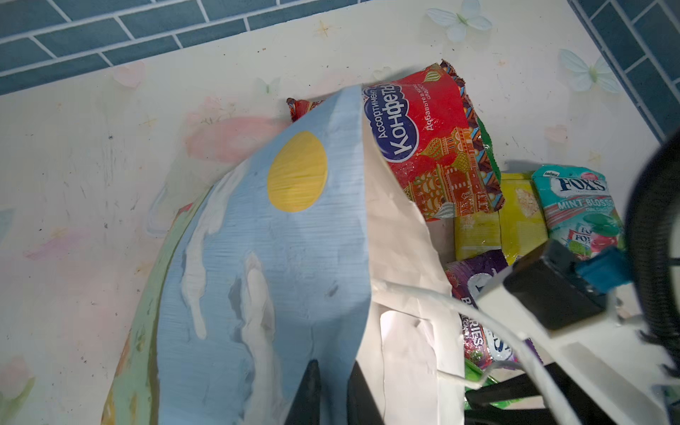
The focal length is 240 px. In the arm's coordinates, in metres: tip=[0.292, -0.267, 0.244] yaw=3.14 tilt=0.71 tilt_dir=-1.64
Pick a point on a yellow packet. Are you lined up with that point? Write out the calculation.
Yellow packet: pixel (520, 214)
Spot straight below the gripper: (332, 362)
Gap right in the image ~ 0.268 m
Gap up in the image ~ 0.119 m
Image right, in the arm's axes = (cos(yaw), sin(yaw)) = (cos(3.14), sin(3.14)) = (-1.000, 0.002)
Image up, in the arm's axes = (-sin(yaw), cos(yaw)) = (-0.002, -1.000)
Move = gap right * image right + gap up * image up = 0.268 * (-1.000, 0.002) + 0.119 * (-0.002, -1.000) = (-0.268, -0.118) m
Goal = tip + move = (0.292, -0.267) + (-0.268, -0.118) = (0.024, -0.385) m
Length of the move = sqrt((-0.268)**2 + (-0.118)**2) = 0.293 m
Lined up (within 0.02 m)? 0.293 >= 0.02, so no
